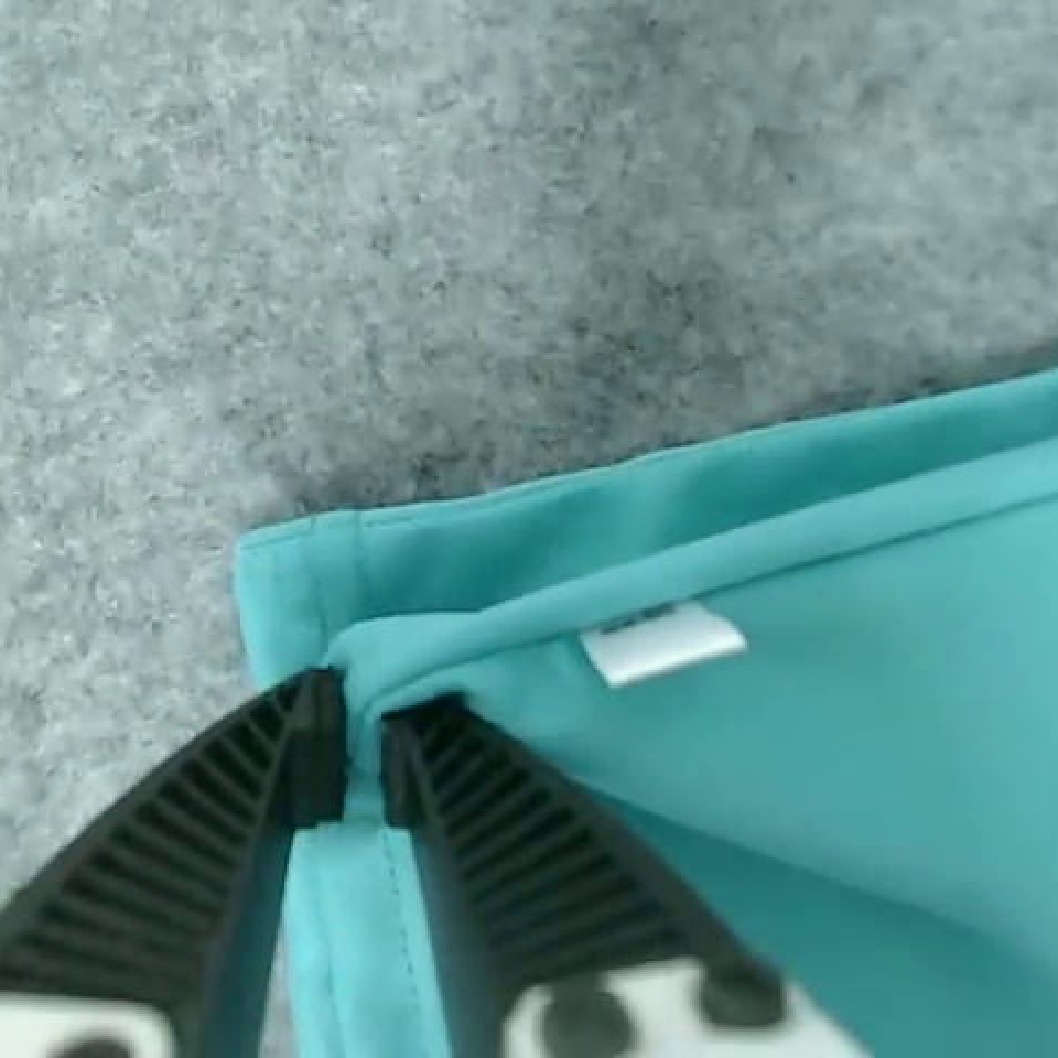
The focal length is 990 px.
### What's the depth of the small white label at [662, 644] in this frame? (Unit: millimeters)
120 millimeters

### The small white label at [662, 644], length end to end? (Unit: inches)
0.7 inches

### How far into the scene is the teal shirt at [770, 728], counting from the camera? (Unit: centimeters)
12.7 centimeters

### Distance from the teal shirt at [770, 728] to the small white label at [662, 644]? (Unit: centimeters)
2.0 centimeters

